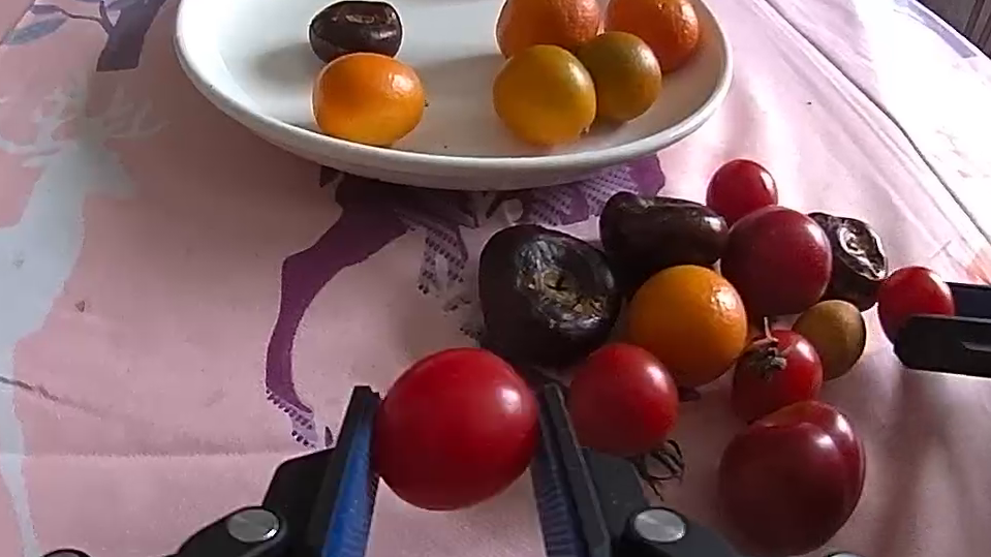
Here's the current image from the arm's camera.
Input: In this image, is the large red fruit at (453, 435) narrower than 10 mm?
Output: No.
Input: What's the distance to the white plate from the camera position? Answer in a sentence.
Output: From the viewpoint of this photo, the white plate is 286 mm away.
Input: I want to know how far the large red fruit at (453, 435) is from the white plate at (246, 10). Answer in a sentence.
Output: The direct distance between the large red fruit at (453, 435) and the white plate at (246, 10) works out to 256 mm.
